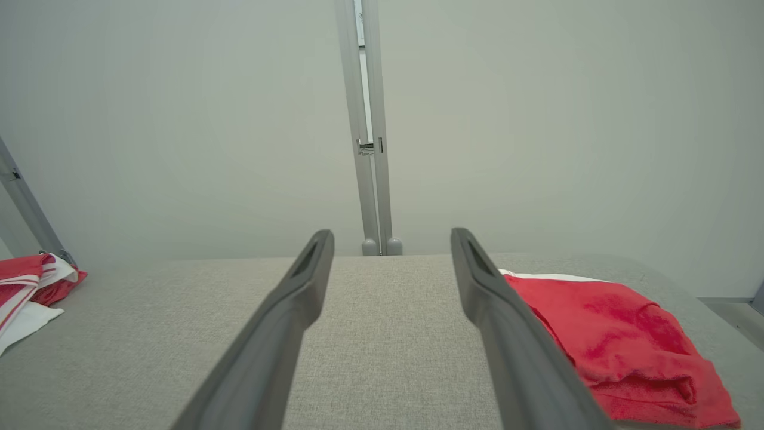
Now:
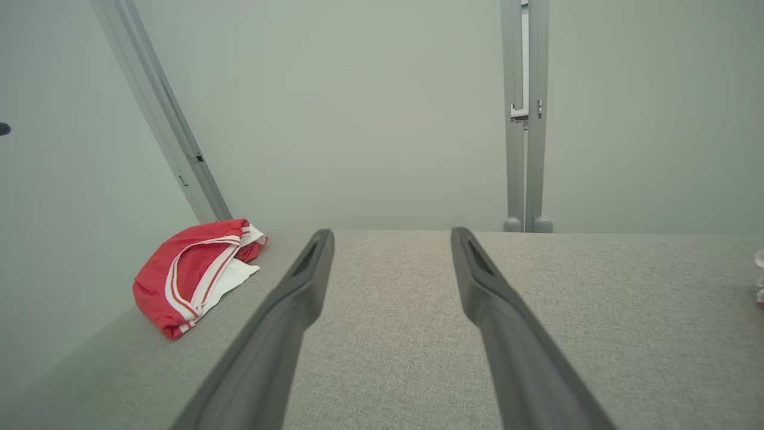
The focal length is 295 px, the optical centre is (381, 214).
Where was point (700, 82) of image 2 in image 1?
[496, 130]
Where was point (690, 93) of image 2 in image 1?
[490, 138]
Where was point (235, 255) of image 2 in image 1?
[31, 298]
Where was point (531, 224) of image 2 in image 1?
[385, 245]
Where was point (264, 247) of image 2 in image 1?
[77, 285]
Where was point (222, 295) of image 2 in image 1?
[7, 346]
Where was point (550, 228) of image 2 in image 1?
[400, 248]
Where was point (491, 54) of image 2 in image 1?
[337, 92]
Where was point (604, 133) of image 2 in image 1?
[433, 167]
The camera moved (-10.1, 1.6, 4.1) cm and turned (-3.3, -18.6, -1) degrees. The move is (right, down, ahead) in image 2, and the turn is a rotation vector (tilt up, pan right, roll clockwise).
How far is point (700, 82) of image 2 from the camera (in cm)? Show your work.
Same point in image 1: (496, 130)
Lens distortion: too large to triangulate
Depth by eye ≈ 46.1 cm
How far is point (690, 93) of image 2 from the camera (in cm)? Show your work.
Same point in image 1: (490, 138)
Lens distortion: too large to triangulate
Depth by eye ≈ 47.4 cm
